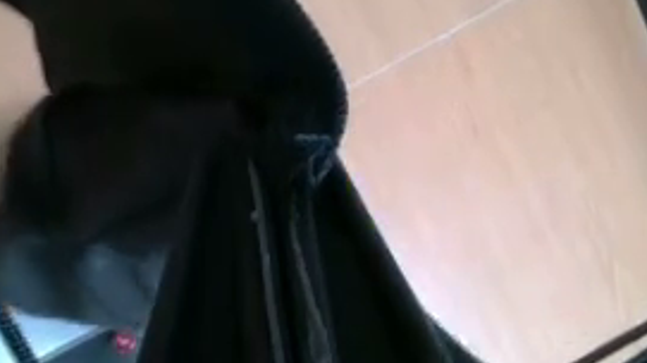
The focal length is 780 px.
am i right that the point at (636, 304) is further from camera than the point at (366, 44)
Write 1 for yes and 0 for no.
1
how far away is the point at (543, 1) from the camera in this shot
The camera is 156 cm from the point at (543, 1).
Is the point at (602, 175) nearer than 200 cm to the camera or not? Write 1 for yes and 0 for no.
1
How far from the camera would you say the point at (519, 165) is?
153 cm.
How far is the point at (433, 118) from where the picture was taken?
I'd say 146 cm.
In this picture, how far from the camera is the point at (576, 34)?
It's roughly 159 cm from the lens.
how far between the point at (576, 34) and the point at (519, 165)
I get 29 cm.
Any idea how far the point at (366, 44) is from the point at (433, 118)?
Around 18 cm, point to point.
